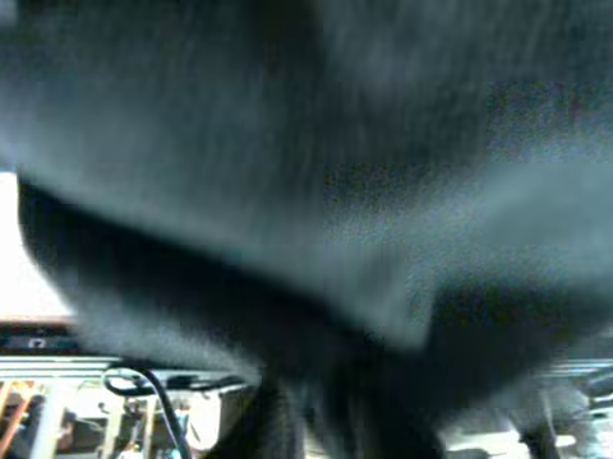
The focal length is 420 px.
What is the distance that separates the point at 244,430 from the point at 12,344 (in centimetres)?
28.2

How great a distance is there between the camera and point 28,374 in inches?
11.57

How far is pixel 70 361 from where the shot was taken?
28.4 cm

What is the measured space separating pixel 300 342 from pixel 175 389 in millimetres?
225

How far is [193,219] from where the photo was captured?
0.370 feet

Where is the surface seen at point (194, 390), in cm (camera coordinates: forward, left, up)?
(30.9, 8.2, -11.9)

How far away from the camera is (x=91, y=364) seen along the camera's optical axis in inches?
11.33

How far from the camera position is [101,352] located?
0.928ft

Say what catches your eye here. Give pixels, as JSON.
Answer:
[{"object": "dark cloth", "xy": [336, 166]}]

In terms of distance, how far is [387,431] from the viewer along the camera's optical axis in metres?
0.061

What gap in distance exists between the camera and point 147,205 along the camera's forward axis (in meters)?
0.114

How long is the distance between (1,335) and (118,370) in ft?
0.245

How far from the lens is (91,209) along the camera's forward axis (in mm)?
115

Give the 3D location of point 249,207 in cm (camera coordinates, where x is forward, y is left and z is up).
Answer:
(11.5, 1.6, 0.6)
